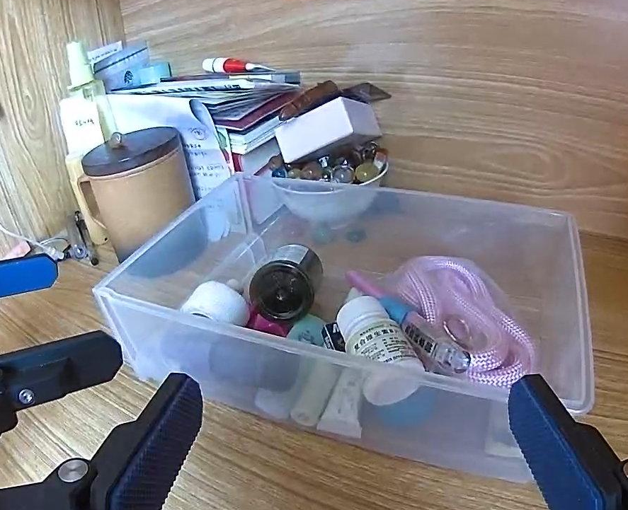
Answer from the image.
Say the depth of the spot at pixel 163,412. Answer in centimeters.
9.4cm
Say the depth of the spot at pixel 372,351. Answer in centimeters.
19.2cm
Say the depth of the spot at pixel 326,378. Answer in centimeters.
18.5cm
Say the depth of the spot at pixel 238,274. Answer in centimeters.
34.8cm
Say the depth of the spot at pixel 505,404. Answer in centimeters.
14.9cm
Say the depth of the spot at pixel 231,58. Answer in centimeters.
45.1cm
